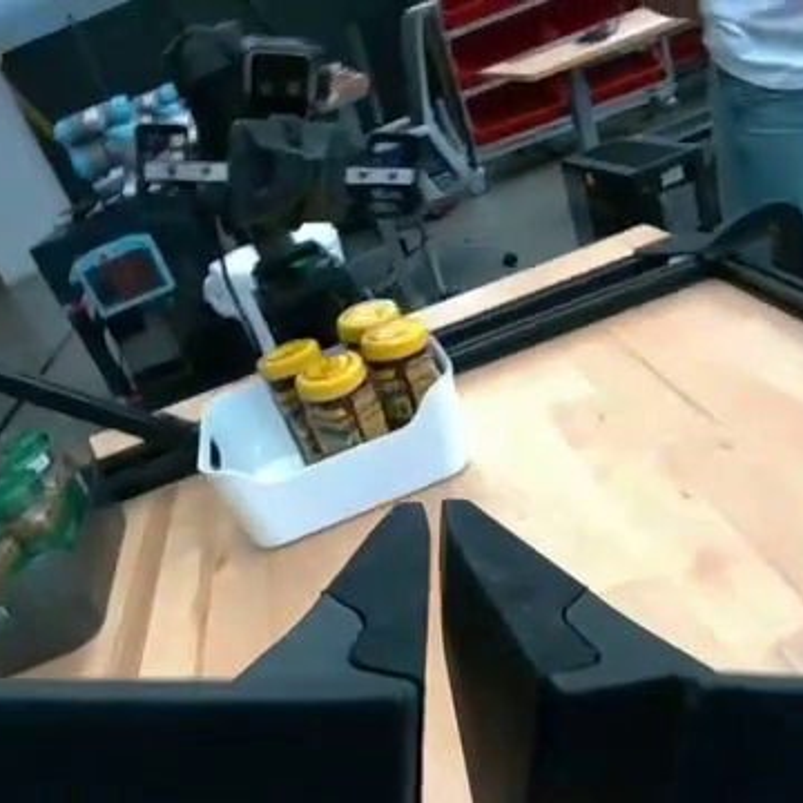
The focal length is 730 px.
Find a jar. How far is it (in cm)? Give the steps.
Pixel: (335, 389)
Edge pixels: (324, 358), (356, 443)
Span in the image = sqrt((356 - 324)**2 + (443 - 358)**2) = 91 px
Real span ~ 6.4 cm
Depth = focal length * real span / span in the image = 730 * 6.4 / 91 = 51.3 cm
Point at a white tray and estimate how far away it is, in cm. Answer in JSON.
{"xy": [291, 498], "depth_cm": 51.8}
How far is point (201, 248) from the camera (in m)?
2.54
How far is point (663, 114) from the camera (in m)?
3.57
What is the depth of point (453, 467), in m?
0.54
